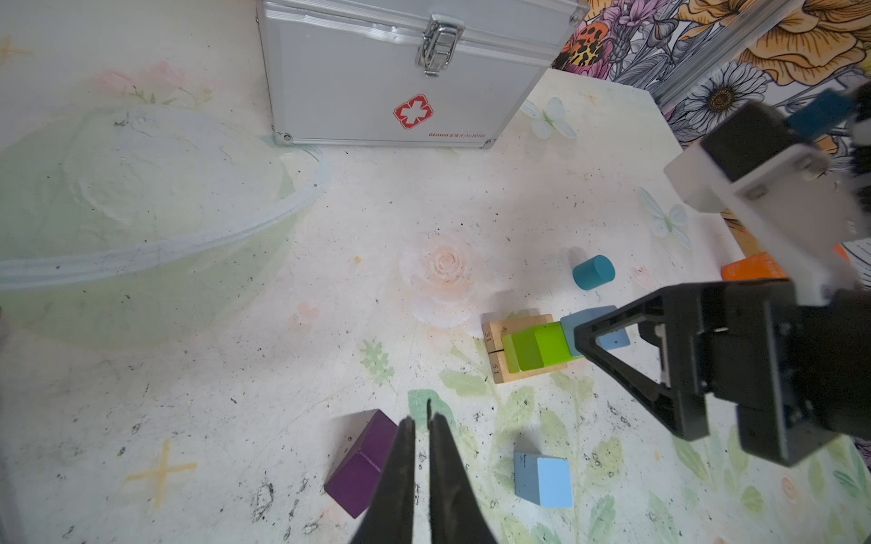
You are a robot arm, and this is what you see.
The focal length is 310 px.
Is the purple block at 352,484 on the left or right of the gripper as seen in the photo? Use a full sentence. The lateral correction needed for the purple block at 352,484 is to the left.
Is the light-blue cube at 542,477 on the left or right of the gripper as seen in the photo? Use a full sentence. The lateral correction needed for the light-blue cube at 542,477 is to the right.
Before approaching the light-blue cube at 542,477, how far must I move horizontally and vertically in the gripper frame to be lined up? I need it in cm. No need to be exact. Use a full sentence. Aligning the claw with the light-blue cube at 542,477 in the gripper frame takes 9 centimetres right and 15 centimetres down.
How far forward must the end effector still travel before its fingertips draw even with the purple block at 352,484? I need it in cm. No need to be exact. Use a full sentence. The fingertips would draw even with the purple block at 352,484 after a forward move of 6 centimetres.
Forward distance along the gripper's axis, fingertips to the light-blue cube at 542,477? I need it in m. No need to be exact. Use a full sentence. The remaining forward travel before the fingers are even with the light-blue cube at 542,477 is 0.07 metres.
